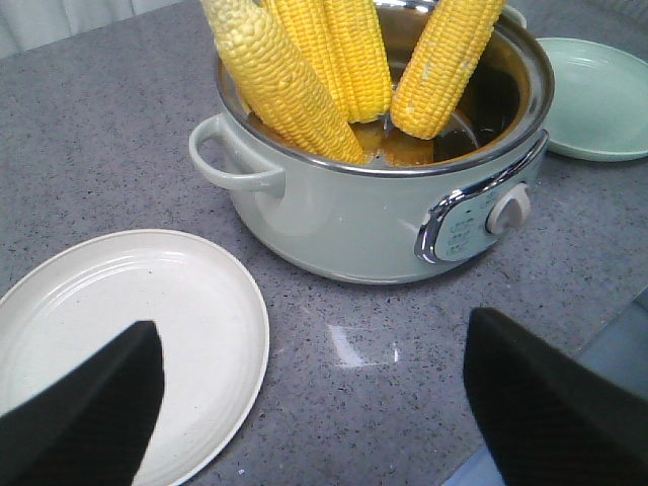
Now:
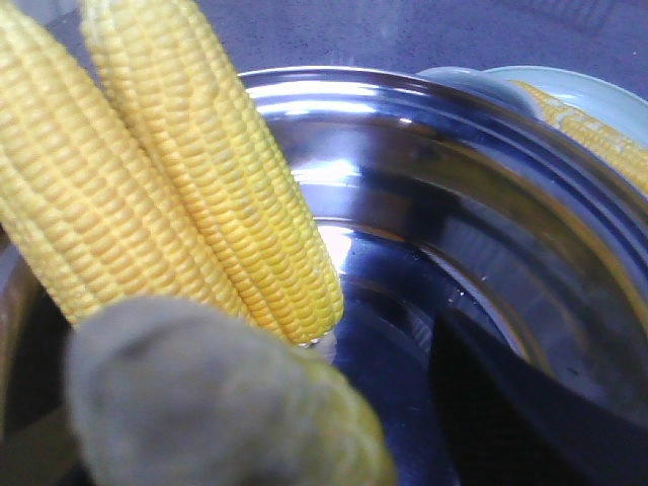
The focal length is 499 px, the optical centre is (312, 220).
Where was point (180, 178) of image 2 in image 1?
[328, 7]
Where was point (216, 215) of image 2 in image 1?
[339, 28]
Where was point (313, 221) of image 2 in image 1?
[383, 48]
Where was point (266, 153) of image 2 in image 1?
[368, 5]
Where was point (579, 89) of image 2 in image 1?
[617, 58]
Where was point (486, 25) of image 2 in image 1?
[575, 14]
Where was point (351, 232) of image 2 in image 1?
hidden
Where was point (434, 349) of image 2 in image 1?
on the gripper
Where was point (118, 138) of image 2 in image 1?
out of view
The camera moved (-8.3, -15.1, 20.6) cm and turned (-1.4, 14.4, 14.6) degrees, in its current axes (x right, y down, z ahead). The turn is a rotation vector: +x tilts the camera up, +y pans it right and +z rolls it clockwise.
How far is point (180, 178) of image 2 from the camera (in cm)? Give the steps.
Match in image 1: (328, 7)
Lens distortion: small
Corrected for the turn = (328, 7) rotated by (1.4, -14.4, -14.6) degrees = (142, 3)
Disparity in y = 3 − 178 = -175 px
Pixels from centre = 3 − 220 = -217 px
Depth = (focal length × move down − pixels from centre × move ahead) / disparity = (499 × (-15.1) − (-217) × 20.6) / (-175) = (-7534.9 − (-4470.2)) / (-175) = -3064.7 / (-175) = 17.5 cm
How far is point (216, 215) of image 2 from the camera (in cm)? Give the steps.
Match in image 1: (339, 28)
Lens distortion: small
Corrected for the turn = (339, 28) rotated by (1.4, -14.4, -14.6) degrees = (160, 23)
Disparity in y = 23 − 215 = -192 px
Pixels from centre = 23 − 220 = -197 px
Depth = (focal length × move down − pixels from centre × move ahead) / disparity = (499 × (-15.1) − (-197) × 20.6) / (-192) = (-7534.9 − (-4058.2)) / (-192) = -3476.7 / (-192) = 18.1 cm
